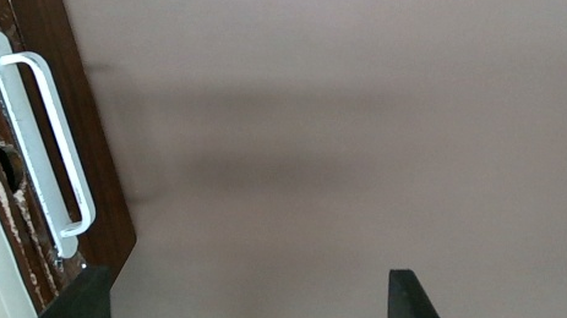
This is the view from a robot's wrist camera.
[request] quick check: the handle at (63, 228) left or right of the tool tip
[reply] left
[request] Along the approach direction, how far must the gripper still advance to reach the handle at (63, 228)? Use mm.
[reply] 252
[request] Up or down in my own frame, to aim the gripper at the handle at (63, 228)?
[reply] down
